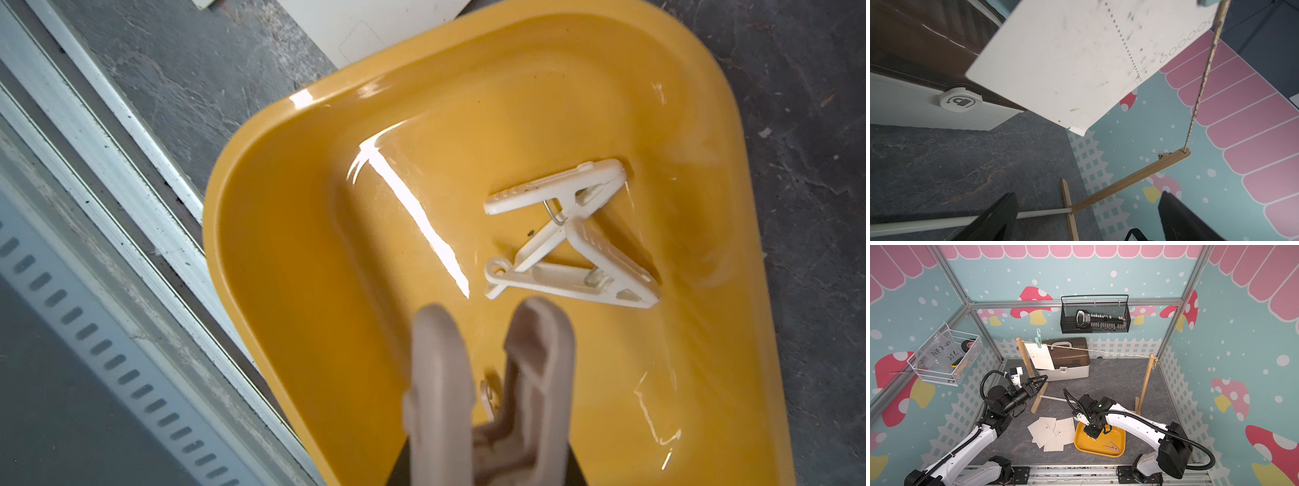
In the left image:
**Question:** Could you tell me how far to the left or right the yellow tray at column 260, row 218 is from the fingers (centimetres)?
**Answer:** 8 centimetres left

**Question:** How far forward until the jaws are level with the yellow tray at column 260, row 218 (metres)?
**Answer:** Roughly 0.06 metres

